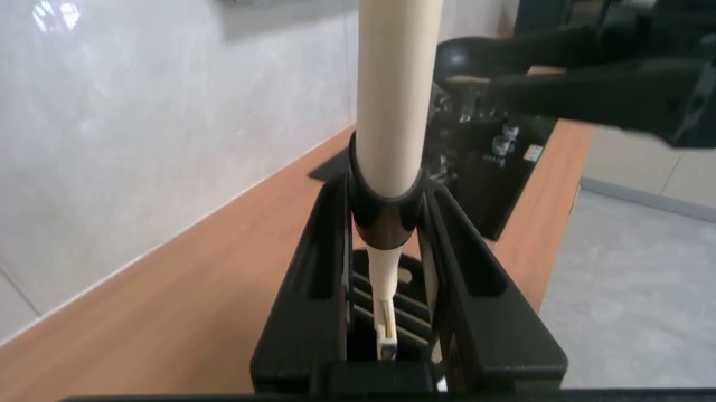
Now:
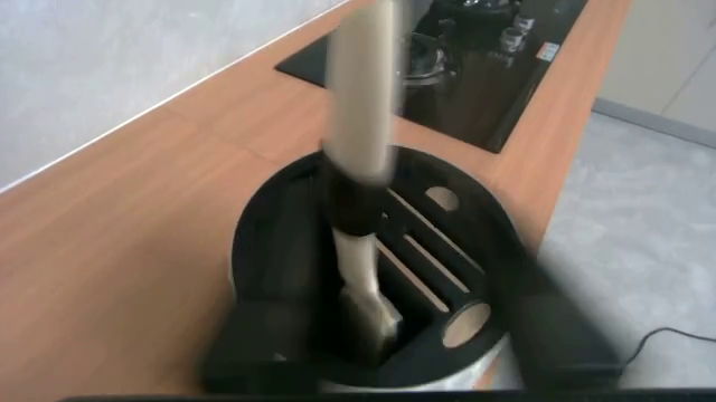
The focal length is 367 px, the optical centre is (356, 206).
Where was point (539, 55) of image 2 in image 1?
[526, 156]
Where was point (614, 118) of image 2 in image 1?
[617, 199]
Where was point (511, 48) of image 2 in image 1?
[502, 152]
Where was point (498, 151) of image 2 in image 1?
[496, 239]
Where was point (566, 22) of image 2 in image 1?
[547, 129]
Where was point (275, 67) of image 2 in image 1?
[308, 174]
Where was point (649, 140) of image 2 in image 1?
[654, 218]
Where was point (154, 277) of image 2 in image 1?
[220, 351]
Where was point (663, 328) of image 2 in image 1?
out of view
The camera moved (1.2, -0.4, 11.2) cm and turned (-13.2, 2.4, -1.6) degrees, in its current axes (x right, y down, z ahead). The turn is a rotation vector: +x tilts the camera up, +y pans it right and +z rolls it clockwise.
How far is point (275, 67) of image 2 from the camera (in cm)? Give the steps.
Match in image 1: (308, 174)
Lens distortion: small
With the camera's turn undone = (308, 174) rotated by (13.2, -2.4, 1.6) degrees = (292, 83)
Disparity in x = 292 - 275 = 17 px
Pixels from centre = 292 - 356 = -64 px
Depth = (focal length * move right - pixels from centre * move ahead) / disparity = (367 * 1.2 - (-64) * 11.2) / 17 = (440.4 - (-716.8)) / 17 = 1157.2 / 17 = 68.1 cm
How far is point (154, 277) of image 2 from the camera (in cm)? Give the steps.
Match in image 1: (220, 351)
Lens distortion: small
With the camera's turn undone = (220, 351) rotated by (13.2, -2.4, 1.6) degrees = (208, 258)
Disparity in x = 208 - 154 = 54 px
Pixels from centre = 208 - 356 = -148 px
Depth = (focal length * move right - pixels from centre * move ahead) / disparity = (367 * 1.2 - (-148) * 11.2) / 54 = (440.4 - (-1657.6)) / 54 = 2098 / 54 = 38.9 cm
